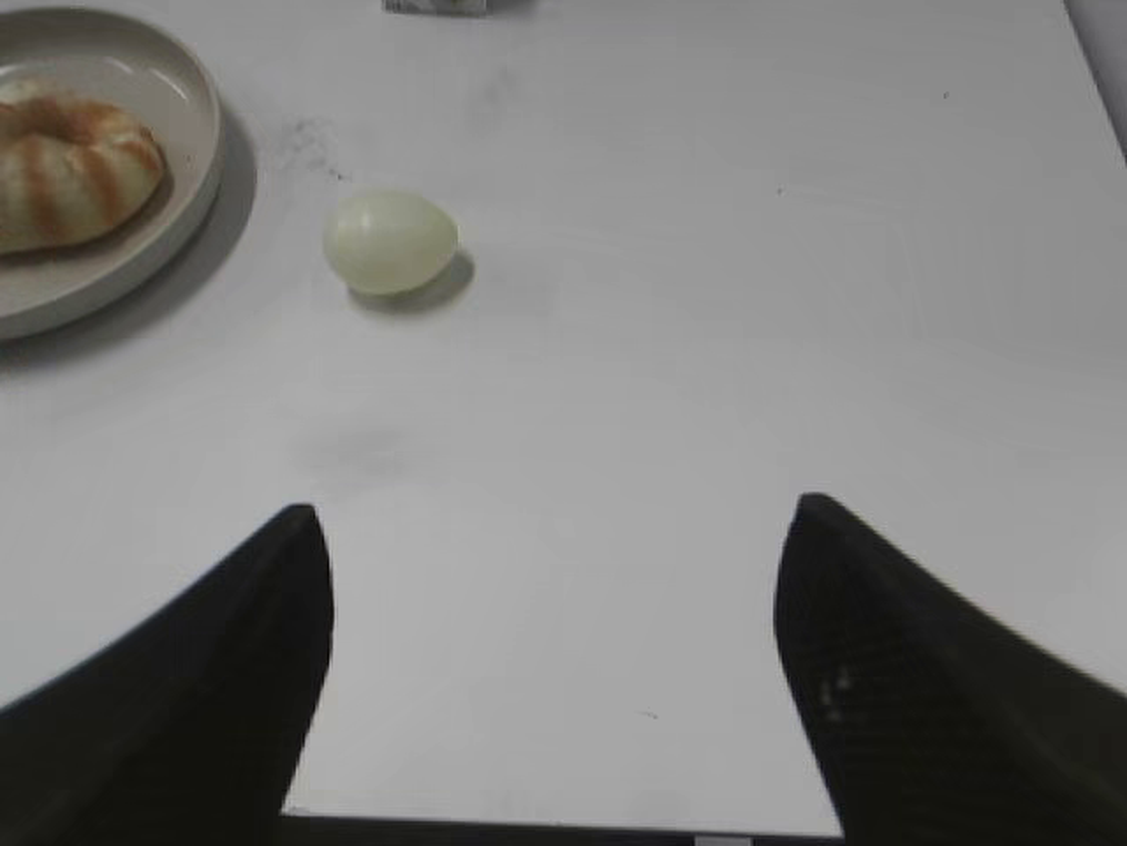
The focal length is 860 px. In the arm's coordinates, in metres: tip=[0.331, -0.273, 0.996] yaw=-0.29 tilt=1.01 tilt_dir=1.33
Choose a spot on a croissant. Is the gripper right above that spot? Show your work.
Croissant: pixel (71, 170)
Where the gripper would land: (600, 806)
Error right in the picture ≈ -0.226 m
Error up in the picture ≈ 0.261 m
Picture right, in the arm's axes = (cos(yaw), sin(yaw)) = (cos(-0.29), sin(-0.29)) = (0.958, -0.286)
Picture up, in the arm's axes = (-sin(yaw), cos(yaw)) = (0.286, 0.958)
Move = error right * picture right + error up * picture up = -0.226 * (0.958, -0.286) + 0.261 * (0.286, 0.958) = (-0.142, 0.315) m
Target = tip + move = (0.331, -0.273) + (-0.142, 0.315) = (0.189, 0.042) m
Distance to move = sqrt((-0.142)^2 + 0.315^2) = 0.346 m
Lined up (within 0.02 m)? 0.346 >= 0.02, so no
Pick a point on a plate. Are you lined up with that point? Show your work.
Plate: pixel (185, 124)
Where the gripper would land: (600, 806)
Error right in the picture ≈ -0.205 m
Error up in the picture ≈ 0.332 m
Picture right, in the arm's axes = (cos(yaw), sin(yaw)) = (cos(-0.29), sin(-0.29)) = (0.958, -0.286)
Picture up, in the arm's axes = (-sin(yaw), cos(yaw)) = (0.286, 0.958)
Move = error right * picture right + error up * picture up = -0.205 * (0.958, -0.286) + 0.332 * (0.286, 0.958) = (-0.101, 0.377) m
Target = tip + move = (0.331, -0.273) + (-0.101, 0.377) = (0.230, 0.104) m
Distance to move = sqrt((-0.101)^2 + 0.377^2) = 0.390 m
Lined up (within 0.02 m)? 0.390 >= 0.02, so no
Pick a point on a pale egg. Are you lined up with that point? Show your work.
Pale egg: pixel (391, 238)
Where the gripper would land: (600, 806)
Error right in the picture ≈ -0.080 m
Error up in the picture ≈ 0.220 m
Picture right, in the arm's axes = (cos(yaw), sin(yaw)) = (cos(-0.29), sin(-0.29)) = (0.958, -0.286)
Picture up, in the arm's axes = (-sin(yaw), cos(yaw)) = (0.286, 0.958)
Move = error right * picture right + error up * picture up = -0.080 * (0.958, -0.286) + 0.220 * (0.286, 0.958) = (-0.014, 0.234) m
Target = tip + move = (0.331, -0.273) + (-0.014, 0.234) = (0.317, -0.039) m
Distance to move = sqrt((-0.014)^2 + 0.234^2) = 0.234 m
Lined up (within 0.02 m)? 0.234 >= 0.02, so no
